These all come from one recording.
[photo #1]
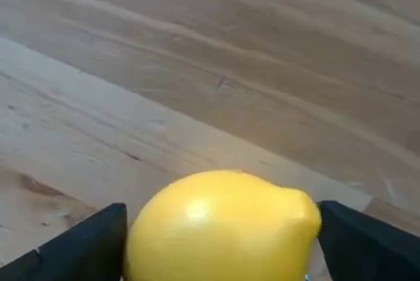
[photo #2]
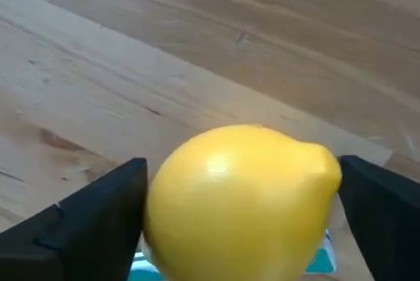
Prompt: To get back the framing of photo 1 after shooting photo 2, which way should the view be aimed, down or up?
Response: Up

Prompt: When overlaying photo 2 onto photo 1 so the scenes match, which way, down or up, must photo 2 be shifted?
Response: Down

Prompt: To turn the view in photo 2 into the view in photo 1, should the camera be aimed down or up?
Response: Up

